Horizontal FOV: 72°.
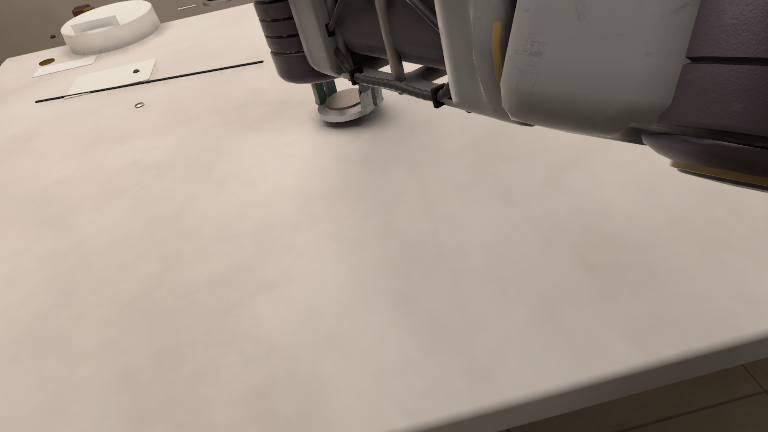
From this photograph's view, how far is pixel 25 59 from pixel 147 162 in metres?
0.90

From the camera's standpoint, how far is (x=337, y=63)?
392 mm

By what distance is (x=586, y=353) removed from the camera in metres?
0.52

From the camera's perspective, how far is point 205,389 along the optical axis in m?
0.55

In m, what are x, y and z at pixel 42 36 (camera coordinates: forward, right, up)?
(2.808, -1.809, 0.951)

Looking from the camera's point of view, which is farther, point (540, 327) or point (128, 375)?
point (128, 375)

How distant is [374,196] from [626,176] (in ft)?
1.12

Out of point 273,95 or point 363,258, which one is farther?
point 273,95

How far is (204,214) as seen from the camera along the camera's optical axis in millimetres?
793

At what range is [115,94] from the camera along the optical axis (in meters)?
1.21

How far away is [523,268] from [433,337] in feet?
0.45

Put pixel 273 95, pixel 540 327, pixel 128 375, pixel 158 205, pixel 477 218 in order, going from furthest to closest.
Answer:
pixel 273 95
pixel 158 205
pixel 477 218
pixel 128 375
pixel 540 327

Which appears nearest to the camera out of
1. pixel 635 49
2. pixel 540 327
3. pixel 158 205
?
pixel 635 49

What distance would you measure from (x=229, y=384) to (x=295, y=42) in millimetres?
352

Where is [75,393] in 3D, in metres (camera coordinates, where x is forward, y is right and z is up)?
(0.576, -0.335, -0.193)

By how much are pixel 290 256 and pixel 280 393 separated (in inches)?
7.92

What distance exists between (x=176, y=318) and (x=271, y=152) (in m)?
0.35

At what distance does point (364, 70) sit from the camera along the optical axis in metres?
0.39

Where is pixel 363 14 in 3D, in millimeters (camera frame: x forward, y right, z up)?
(344, -13, 131)

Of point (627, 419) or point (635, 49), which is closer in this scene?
point (635, 49)

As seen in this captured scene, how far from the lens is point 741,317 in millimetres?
518

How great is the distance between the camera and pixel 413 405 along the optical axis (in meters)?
0.50

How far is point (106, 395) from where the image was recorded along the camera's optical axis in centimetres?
56.7
